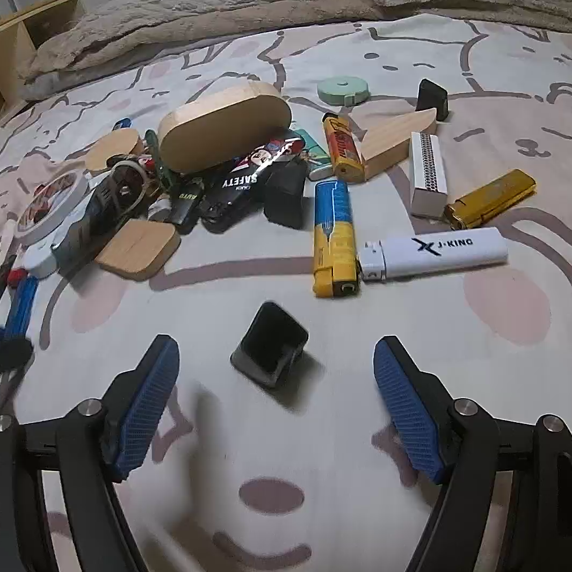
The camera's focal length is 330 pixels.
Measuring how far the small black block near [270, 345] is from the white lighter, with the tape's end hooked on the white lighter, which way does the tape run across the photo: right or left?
left
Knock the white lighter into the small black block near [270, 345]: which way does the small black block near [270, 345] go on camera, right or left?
left
